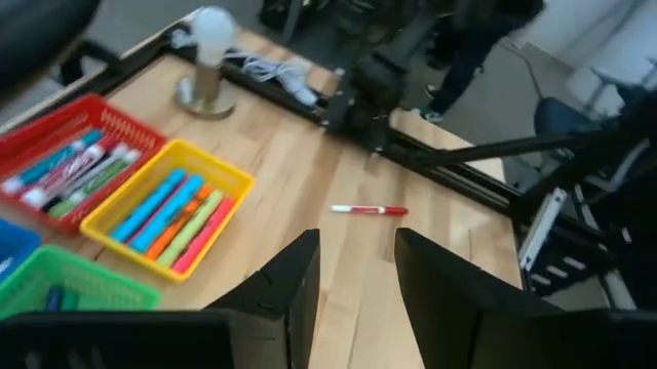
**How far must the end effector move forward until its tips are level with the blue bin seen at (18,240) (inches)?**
about 6.3 inches

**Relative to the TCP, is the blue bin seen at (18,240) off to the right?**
no

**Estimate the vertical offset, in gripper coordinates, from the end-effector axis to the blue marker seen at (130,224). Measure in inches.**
down: 4.1 inches

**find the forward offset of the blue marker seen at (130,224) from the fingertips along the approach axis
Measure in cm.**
about 22.5 centimetres

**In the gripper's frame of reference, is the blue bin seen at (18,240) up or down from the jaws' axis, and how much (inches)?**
down: 3.5 inches

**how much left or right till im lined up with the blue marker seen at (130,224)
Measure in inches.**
left: 9.0 inches

